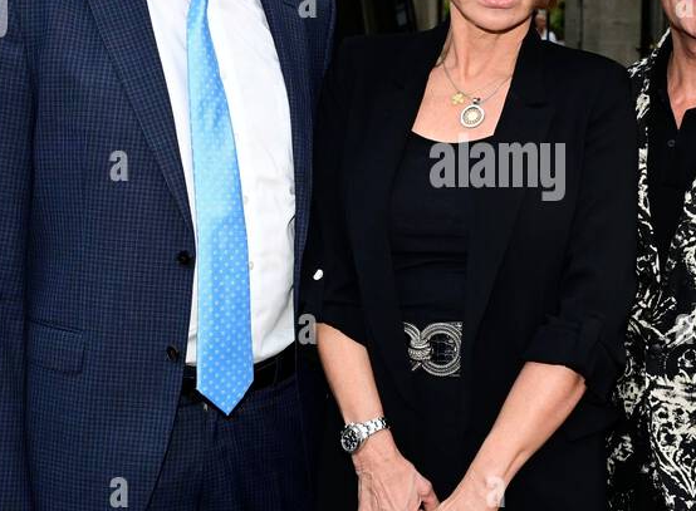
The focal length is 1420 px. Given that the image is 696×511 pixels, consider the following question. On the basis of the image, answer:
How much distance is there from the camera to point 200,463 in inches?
104

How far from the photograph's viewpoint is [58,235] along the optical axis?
2.57m

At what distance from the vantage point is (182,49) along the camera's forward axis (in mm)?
2682

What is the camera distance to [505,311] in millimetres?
2497

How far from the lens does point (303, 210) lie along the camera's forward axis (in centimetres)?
271

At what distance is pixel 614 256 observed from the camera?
8.15 ft

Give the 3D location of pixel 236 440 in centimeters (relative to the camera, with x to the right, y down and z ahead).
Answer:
(-20, 34, 266)

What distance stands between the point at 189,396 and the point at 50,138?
1.71ft

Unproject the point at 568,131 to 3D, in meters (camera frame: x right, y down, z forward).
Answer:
(0.40, -0.22, 2.52)

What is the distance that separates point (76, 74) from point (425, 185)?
2.11ft

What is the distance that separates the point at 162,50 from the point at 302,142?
0.31 meters

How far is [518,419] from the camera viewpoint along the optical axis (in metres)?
2.44

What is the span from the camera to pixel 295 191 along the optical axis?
8.89 feet

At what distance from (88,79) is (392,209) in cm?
58

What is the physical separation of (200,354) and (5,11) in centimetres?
69

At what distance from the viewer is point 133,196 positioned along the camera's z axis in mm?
2562

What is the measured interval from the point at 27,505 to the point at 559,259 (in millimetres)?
1036

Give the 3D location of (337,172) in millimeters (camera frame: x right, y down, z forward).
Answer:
(-19, -154, 2641)
